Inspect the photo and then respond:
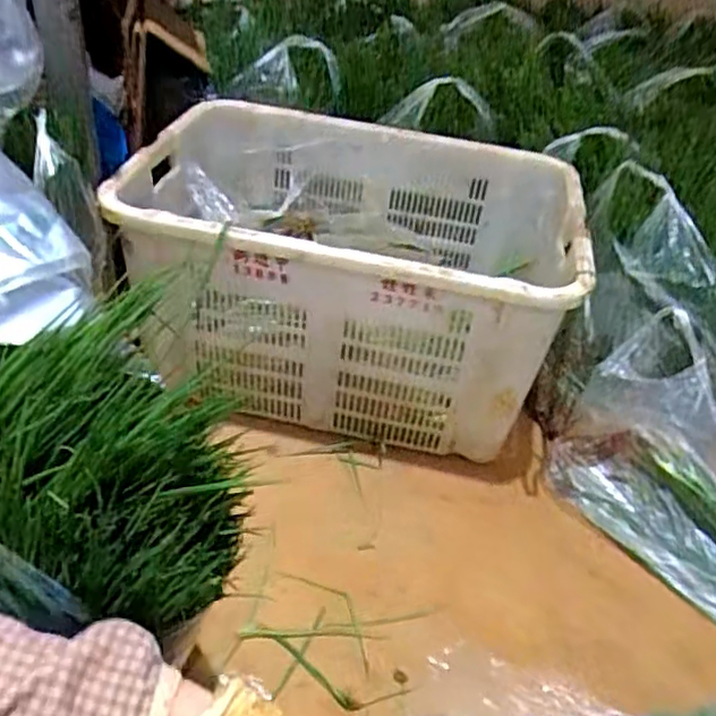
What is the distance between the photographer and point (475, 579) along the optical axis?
960mm

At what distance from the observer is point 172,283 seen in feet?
3.153

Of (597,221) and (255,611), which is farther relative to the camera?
(597,221)

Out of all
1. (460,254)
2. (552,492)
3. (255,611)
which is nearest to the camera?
(255,611)

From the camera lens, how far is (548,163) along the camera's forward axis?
1.172 metres

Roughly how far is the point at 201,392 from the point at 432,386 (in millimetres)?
361

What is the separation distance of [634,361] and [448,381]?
27.8cm

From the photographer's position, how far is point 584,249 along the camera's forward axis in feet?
3.068

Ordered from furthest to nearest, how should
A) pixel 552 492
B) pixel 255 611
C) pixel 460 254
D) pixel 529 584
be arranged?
pixel 460 254 → pixel 552 492 → pixel 529 584 → pixel 255 611

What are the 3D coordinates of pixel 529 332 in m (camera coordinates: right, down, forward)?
(0.221, -0.033, 0.891)

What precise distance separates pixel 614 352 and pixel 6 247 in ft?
2.676

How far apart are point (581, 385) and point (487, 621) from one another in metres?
0.401

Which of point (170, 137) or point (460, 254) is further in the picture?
point (460, 254)

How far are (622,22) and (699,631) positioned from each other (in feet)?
4.943

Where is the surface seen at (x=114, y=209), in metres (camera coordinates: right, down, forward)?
(-0.325, -0.199, 0.918)

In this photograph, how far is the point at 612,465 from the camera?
103.3cm

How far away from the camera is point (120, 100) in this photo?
119.0cm

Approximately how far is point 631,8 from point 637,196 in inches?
41.16

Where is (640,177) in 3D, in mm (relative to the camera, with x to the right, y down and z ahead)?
(414, -265, 1021)

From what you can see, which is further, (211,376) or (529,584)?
(211,376)

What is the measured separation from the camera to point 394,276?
88.0cm

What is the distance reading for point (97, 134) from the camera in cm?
125.2

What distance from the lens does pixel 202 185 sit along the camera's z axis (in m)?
1.072
